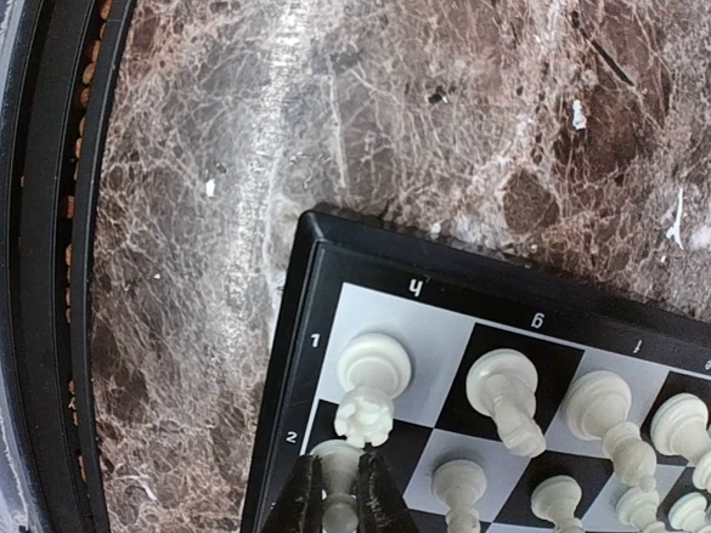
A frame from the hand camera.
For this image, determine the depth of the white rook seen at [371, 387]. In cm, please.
The estimated depth of the white rook seen at [371, 387] from the camera is 7.9 cm.

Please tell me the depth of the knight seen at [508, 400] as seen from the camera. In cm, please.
The knight seen at [508, 400] is at a depth of 7.7 cm.

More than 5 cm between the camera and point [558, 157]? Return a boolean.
true

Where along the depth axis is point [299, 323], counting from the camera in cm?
In camera coordinates, point [299, 323] has a depth of 10.1 cm.

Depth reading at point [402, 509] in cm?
In this image, the depth of point [402, 509] is roughly 6.6 cm.

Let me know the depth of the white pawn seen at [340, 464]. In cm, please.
By my estimate, the white pawn seen at [340, 464] is 8.5 cm from the camera.

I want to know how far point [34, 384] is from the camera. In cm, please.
The distance from the camera to point [34, 384] is 14.0 cm.

